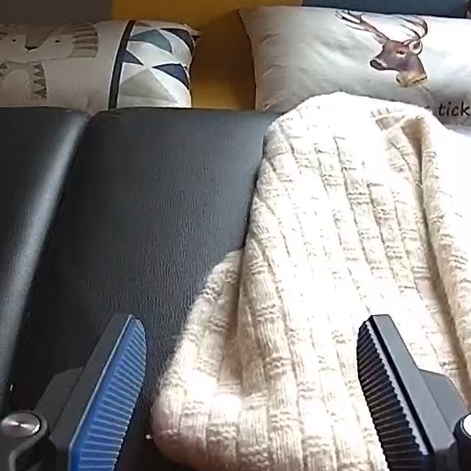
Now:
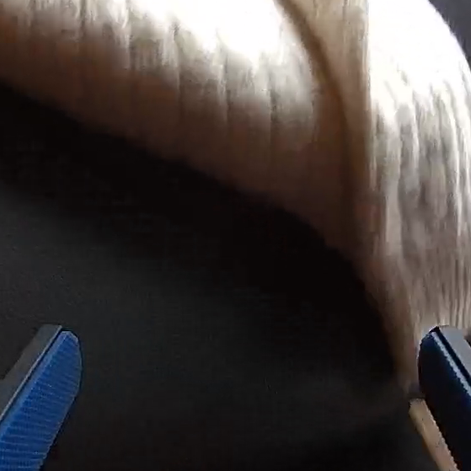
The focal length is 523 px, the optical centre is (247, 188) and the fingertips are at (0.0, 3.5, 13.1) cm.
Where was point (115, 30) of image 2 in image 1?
out of view
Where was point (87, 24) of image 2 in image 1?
out of view
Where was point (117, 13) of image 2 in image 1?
[330, 465]
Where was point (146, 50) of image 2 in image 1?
out of view
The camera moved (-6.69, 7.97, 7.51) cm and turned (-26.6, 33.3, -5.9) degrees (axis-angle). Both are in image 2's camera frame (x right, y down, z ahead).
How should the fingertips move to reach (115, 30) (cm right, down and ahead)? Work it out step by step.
Same point in image 1: out of view, so can't triangulate
Depth ≈ 19.0 cm
Right of the camera ≈ -5.1 cm
Down from the camera ≈ -6.1 cm
Offset = (right, down, depth) − fingertips = (-5.1, -6.1, 19.0) − (0.0, 3.5, 13.1) = (-5.1, -9.6, 5.9) cm
If I closed now, would that point be between the fingertips? no
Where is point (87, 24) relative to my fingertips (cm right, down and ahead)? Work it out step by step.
Same point in image 1: out of view, so can't triangulate
Depth ≈ 18.6 cm
Right of the camera ≈ -6.1 cm
Down from the camera ≈ -6.3 cm
Offset = (right, down, depth) − fingertips = (-6.1, -6.3, 18.6) − (0.0, 3.5, 13.1) = (-6.1, -9.8, 5.5) cm
If I closed now, would that point be between the fingertips? no
